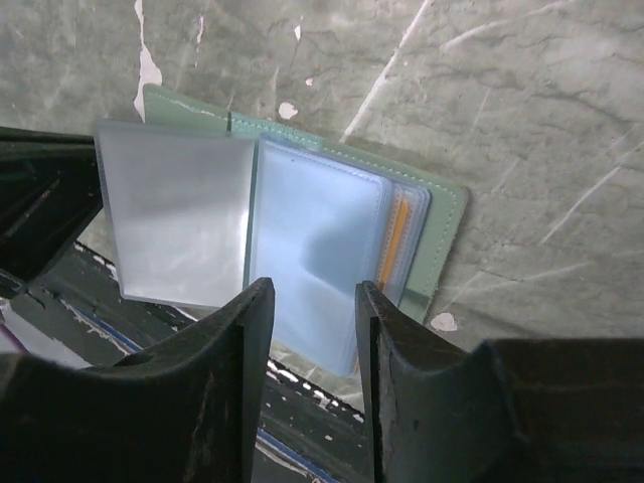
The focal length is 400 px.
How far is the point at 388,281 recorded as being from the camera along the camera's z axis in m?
0.156

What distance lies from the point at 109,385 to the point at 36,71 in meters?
0.264

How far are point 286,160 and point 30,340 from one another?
0.378 m

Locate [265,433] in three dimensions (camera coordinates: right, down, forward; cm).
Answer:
(-4.1, 12.2, 24.8)

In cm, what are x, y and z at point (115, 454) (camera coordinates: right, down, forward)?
(-2.6, 2.6, 4.7)

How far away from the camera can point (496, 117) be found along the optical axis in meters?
0.124

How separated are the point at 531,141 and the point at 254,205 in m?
0.110

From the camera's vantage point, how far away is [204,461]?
72 millimetres

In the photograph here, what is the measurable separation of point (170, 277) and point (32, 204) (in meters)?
0.064

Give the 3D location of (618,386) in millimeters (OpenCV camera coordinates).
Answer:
(23, 12, 32)

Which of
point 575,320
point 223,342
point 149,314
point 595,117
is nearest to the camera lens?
point 223,342

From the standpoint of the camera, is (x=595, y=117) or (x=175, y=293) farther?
(x=175, y=293)

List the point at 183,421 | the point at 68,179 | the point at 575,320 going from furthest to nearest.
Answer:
the point at 68,179
the point at 575,320
the point at 183,421

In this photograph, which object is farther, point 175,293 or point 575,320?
point 175,293

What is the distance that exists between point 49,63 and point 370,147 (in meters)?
0.199

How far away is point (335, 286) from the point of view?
0.162 meters

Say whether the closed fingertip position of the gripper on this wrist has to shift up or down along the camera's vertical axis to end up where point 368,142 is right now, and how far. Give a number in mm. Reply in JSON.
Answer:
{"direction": "up", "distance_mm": 53}

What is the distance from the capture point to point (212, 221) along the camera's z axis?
179 mm

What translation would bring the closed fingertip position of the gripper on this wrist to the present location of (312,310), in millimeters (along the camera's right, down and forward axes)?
(-4, 15, 24)

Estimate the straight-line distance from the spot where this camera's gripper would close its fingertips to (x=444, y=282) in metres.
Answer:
0.048

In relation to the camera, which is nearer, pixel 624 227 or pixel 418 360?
pixel 418 360

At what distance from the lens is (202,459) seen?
7.1cm

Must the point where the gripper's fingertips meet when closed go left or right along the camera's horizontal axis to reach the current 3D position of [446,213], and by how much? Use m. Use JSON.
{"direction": "right", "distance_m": 0.045}

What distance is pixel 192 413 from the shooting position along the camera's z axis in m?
0.064

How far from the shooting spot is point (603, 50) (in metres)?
0.106

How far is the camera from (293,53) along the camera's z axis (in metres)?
0.149
